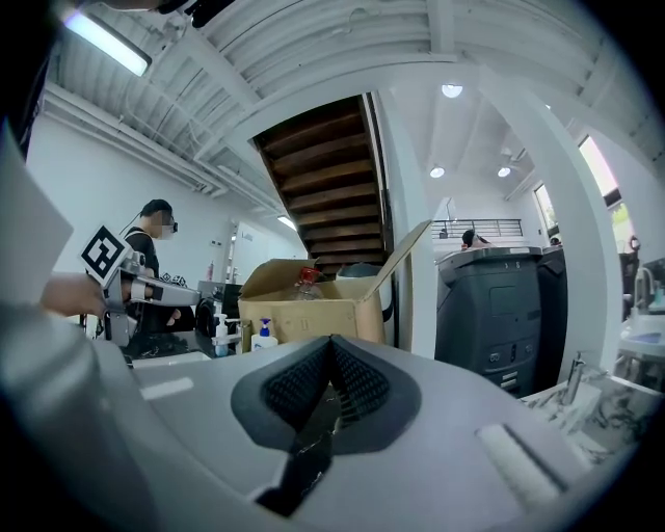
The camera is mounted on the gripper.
**Question:** Which of the blue pump at (265, 333) and the surface at (349, 192) is the camera farther from?
**Answer:** The surface at (349, 192)

**Question:** Guess how far the surface at (441, 221) is from the lens. Use feet.
**Answer:** About 15.5 feet

